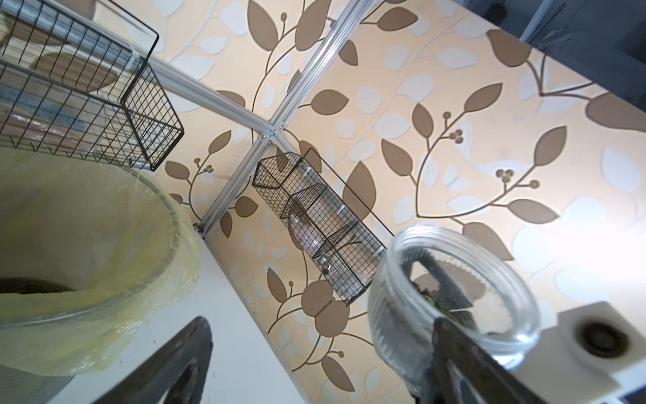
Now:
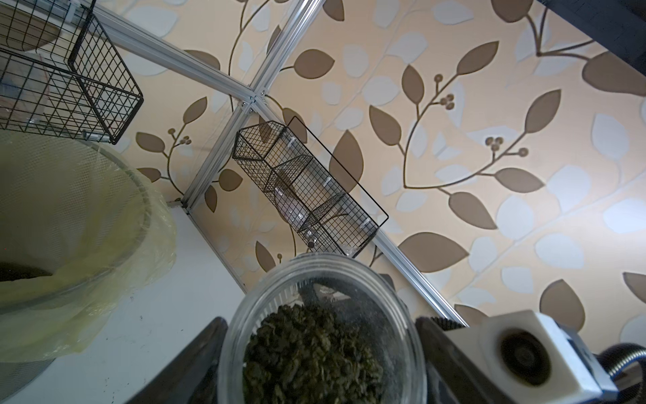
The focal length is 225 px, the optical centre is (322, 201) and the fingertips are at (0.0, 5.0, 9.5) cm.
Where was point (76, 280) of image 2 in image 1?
[115, 294]
